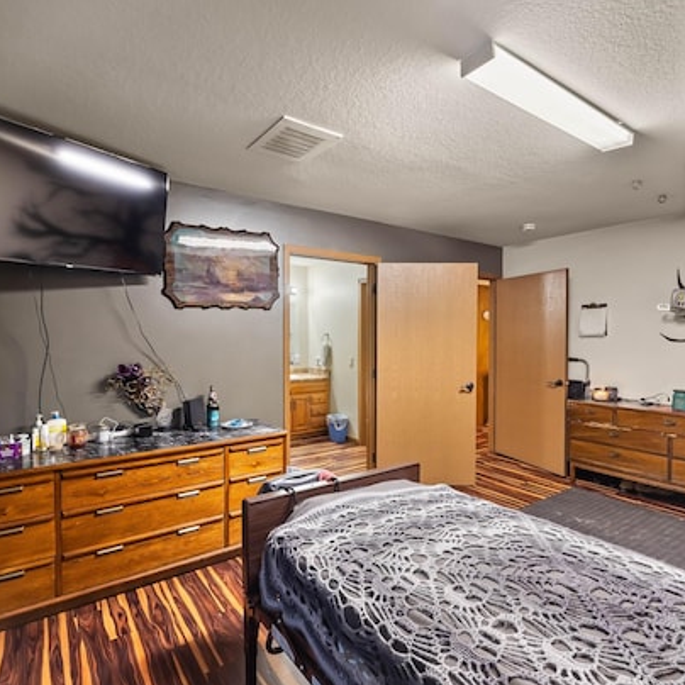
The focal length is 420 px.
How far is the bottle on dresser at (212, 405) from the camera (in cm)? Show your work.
Endpoints: (211, 385), (211, 430)
Real size: about 30.6 cm
Size in the image = 430 - 385 = 45 px
Depth = focal length * real size / size in the image = 420 * 30.6 / 45 = 285.6 cm
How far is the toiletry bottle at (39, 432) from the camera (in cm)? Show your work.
Endpoints: (40, 413), (40, 452)
Real size: about 20.9 cm
Size in the image = 452 - 413 = 39 px
Depth = focal length * real size / size in the image = 420 * 20.9 / 39 = 225.1 cm
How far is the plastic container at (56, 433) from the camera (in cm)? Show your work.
Endpoints: (55, 410), (59, 450)
Real size: about 22.2 cm
Size in the image = sqrt((59 - 55)^2 + (450 - 410)^2) = 40 px
Depth = focal length * real size / size in the image = 420 * 22.2 / 40 = 233.1 cm
